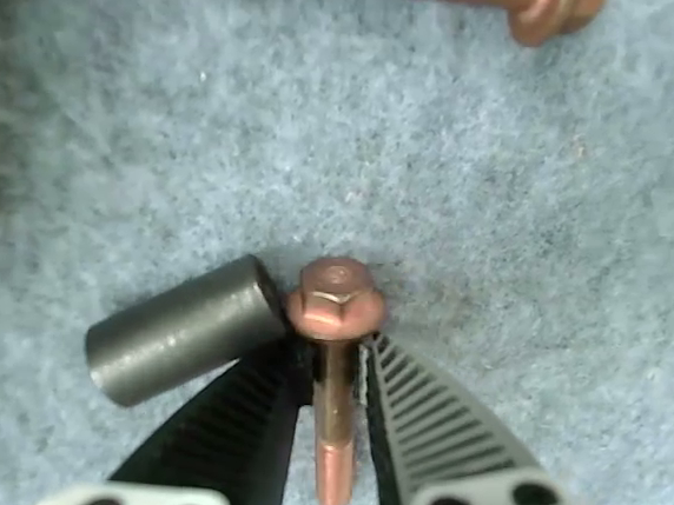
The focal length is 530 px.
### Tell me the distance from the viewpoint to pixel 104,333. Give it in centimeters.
9.6 cm.

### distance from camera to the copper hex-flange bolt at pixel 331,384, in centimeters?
11.6 cm.

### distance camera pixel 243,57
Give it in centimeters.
9.0 cm.

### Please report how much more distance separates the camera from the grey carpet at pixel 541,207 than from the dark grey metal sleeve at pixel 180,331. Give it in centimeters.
2.1 cm.

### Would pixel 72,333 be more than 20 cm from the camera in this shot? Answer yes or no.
No.

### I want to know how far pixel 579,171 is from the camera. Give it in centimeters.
11.5 cm.

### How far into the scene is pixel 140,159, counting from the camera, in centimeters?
9.5 cm.

